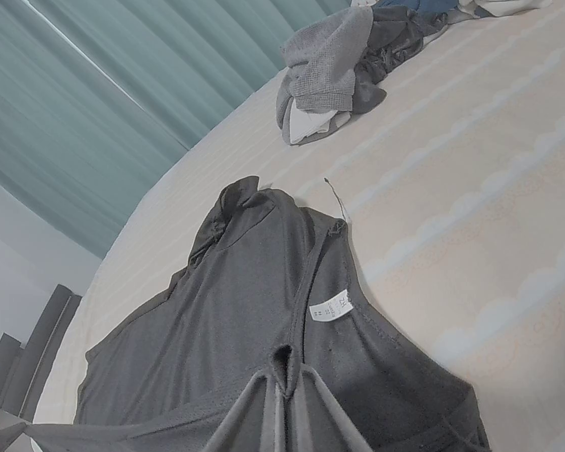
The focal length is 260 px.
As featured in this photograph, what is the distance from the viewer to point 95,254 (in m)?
2.30

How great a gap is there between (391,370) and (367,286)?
0.210 feet

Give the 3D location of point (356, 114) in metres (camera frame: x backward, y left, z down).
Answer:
(-0.350, -0.105, -0.159)

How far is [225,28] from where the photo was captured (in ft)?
4.02

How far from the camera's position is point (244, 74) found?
1409mm

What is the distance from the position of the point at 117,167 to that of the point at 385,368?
2120mm

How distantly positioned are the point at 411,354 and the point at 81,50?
2022 mm

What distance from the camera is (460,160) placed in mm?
190

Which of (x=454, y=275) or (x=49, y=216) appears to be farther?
(x=49, y=216)

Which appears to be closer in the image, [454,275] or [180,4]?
[454,275]

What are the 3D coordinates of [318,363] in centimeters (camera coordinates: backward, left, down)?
(-16.0, -2.4, 9.1)

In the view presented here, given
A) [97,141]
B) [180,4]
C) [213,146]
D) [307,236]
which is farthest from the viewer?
[97,141]

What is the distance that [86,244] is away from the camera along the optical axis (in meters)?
2.20

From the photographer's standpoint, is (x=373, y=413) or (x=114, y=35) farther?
(x=114, y=35)

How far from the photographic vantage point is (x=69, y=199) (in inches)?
72.68

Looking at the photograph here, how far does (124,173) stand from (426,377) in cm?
214.0

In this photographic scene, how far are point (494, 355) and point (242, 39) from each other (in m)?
1.65

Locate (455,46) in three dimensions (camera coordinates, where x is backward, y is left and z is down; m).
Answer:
(-0.298, -0.256, -0.267)

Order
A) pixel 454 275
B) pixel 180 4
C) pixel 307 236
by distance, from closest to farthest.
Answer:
pixel 454 275 < pixel 307 236 < pixel 180 4

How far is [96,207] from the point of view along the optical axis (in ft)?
6.34

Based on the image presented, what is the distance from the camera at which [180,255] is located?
1.462ft

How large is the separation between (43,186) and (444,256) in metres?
2.69

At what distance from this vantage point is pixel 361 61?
0.35 m
